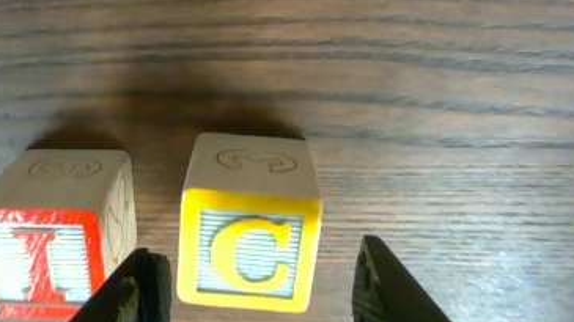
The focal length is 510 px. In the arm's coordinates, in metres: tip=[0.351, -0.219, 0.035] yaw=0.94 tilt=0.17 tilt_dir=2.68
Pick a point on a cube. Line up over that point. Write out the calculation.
Cube: pixel (250, 219)
Spot straight below the gripper: (241, 232)
Error right in the picture ≈ 0.002 m
Error up in the picture ≈ 0.004 m
Picture right, in the arm's axes = (cos(yaw), sin(yaw)) = (cos(0.94), sin(0.94)) = (0.590, 0.808)
Picture up, in the arm's axes = (-sin(yaw), cos(yaw)) = (-0.808, 0.590)
Move = error right × picture right + error up × picture up = 0.002 × (0.590, 0.808) + 0.004 × (-0.808, 0.590) = (-0.002, 0.004) m
New position = tip + move = (0.351, -0.219) + (-0.002, 0.004) = (0.349, -0.215) m
Length of the move = √((-0.002)² + 0.004²) = 0.004 m
Lined up before moving (within 0.02 m)? 0.004 < 0.02, so yes
